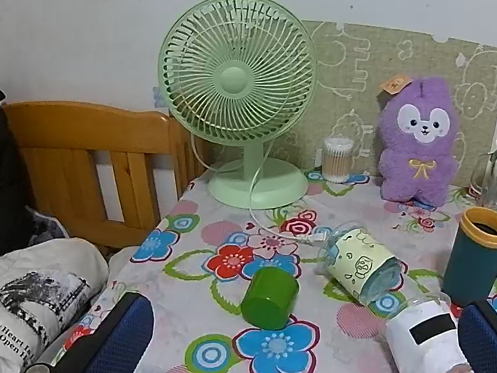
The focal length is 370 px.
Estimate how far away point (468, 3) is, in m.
0.55
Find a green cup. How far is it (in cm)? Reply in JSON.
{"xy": [271, 296], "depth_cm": 34.9}
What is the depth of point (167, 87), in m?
0.47
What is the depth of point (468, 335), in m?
0.10
